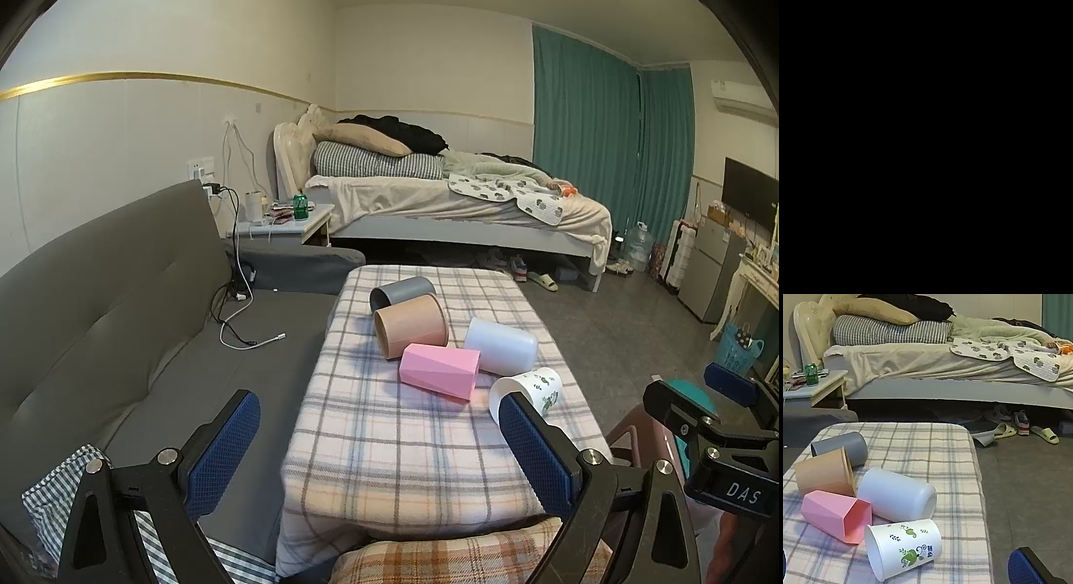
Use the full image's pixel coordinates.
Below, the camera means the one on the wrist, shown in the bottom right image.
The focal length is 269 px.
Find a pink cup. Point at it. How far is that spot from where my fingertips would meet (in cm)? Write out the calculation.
Where the fingertips would meet: pixel (899, 543), depth: about 12.9 cm
Pink cup: pixel (834, 514), depth: about 34.7 cm
Ahead = object depth - fingertip depth = 34.7 - 12.9 = 21.8 cm
Right of the fingertips: about -8.4 cm
Down from the fingertips: about 2.4 cm
Straight-line distance = sqrt(ahead^2 + right^2 + down^2) = sqrt(21.8^2 + (-8.4)^2 + 2.4^2) = 23.5 cm
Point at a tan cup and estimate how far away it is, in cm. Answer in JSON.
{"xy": [822, 475], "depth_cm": 41.9}
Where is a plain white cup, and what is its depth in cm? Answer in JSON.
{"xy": [895, 493], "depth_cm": 37.0}
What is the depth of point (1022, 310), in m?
2.475
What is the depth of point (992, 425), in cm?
185.1
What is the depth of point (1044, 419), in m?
1.832
